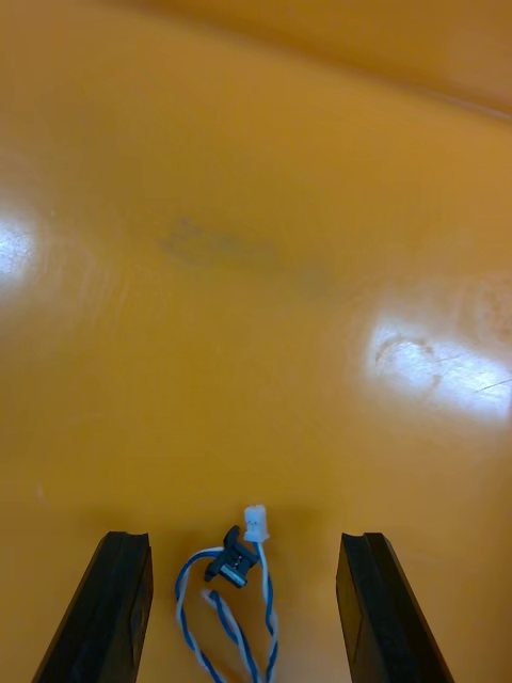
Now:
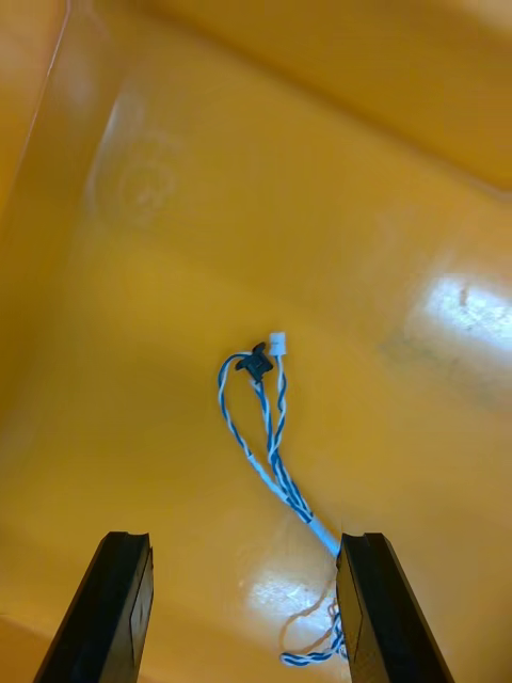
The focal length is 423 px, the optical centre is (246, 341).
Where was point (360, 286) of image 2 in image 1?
[121, 172]
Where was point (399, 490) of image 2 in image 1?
[249, 449]
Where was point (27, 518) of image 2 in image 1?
out of view
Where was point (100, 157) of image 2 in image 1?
out of view
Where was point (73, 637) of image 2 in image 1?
on the gripper
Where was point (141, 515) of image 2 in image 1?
out of view
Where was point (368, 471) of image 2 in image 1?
[196, 429]
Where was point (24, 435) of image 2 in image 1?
out of view
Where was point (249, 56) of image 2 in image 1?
out of view
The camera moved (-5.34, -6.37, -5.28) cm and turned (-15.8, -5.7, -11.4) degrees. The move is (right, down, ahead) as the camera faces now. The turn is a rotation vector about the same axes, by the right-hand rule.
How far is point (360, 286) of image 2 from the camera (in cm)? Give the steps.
Same point in image 1: (121, 172)
Lens distortion: small
Without the rotation = (121, 172) rotated by (15.8, 5.7, 11.4) degrees = (201, 0)
Disparity in y = 0 - 286 = -286 px
Pixels from centre = 0 - 341 = -341 px
Depth = (focal length * move down - pixels from centre * move ahead) / disparity = (423 * (-6.37) - (-341) * (-5.28)) / (-286) = (-2694.51 - 1800.48) / (-286) = -4494.99 / (-286) = 15.7 cm
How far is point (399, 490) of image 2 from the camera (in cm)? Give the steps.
Same point in image 1: (249, 449)
Lens distortion: small
Without the rotation = (249, 449) rotated by (15.8, 5.7, 11.4) degrees = (281, 334)
Disparity in y = 334 - 490 = -156 px
Pixels from centre = 334 - 341 = -7 px
Depth = (focal length * move down - pixels from centre * move ahead) / disparity = (423 * (-6.37) - (-7) * (-5.28)) / (-156) = (-2694.51 - 36.96) / (-156) = -2731.47 / (-156) = 17.5 cm
